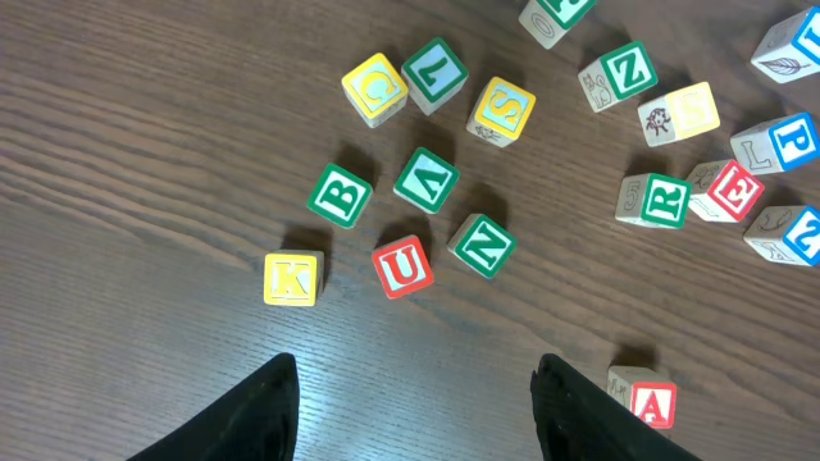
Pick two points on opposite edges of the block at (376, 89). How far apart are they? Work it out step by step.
Physical span ≈ 3.3 cm
Opposite edges: (353, 106), (398, 74)
Span in the image = √((398 − 353)² + (106 − 74)²) = 55 px
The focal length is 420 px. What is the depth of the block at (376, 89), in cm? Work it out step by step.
Distance from the camera = focal length × physical span / span in the image = 420 × 3.3 / 55 = 25.2 cm
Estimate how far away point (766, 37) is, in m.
0.287
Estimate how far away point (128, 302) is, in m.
0.269
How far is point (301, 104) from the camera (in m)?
0.272
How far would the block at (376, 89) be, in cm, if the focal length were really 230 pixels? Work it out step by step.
Distance from the camera = focal length × physical span / span in the image = 230 × 3.3 / 55 = 13.8 cm
